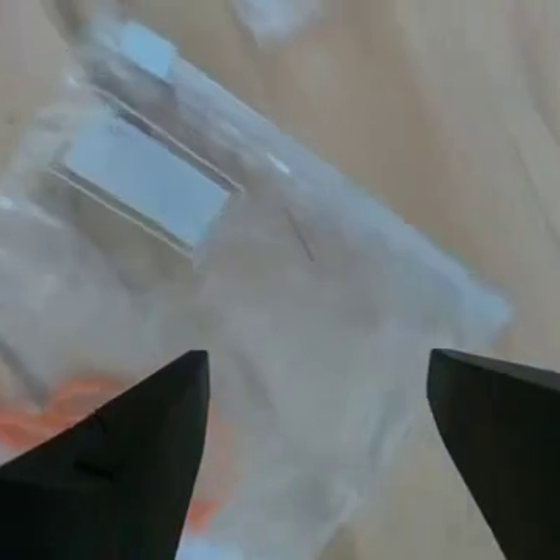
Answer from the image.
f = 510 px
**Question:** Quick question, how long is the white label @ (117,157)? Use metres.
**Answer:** Roughly 0.047 metres

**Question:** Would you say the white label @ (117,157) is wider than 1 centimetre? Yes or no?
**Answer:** Yes

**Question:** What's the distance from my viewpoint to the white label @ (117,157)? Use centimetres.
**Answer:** Roughly 15.3 centimetres

